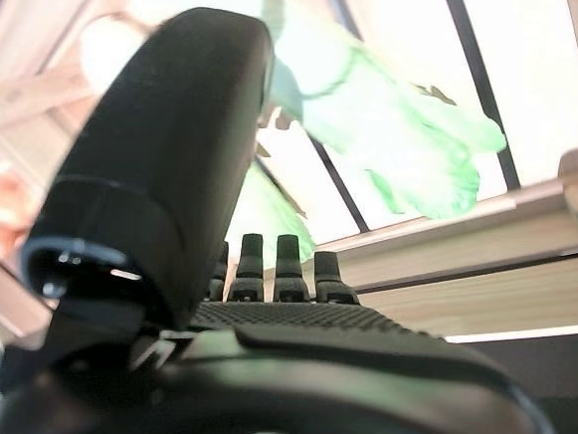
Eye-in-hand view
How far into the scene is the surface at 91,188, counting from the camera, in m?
0.050m
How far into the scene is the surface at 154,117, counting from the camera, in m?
0.061m
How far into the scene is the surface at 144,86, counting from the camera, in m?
0.065m
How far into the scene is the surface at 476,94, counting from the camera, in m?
0.276m
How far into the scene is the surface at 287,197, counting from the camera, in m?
0.374m
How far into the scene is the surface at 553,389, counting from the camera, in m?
0.223m
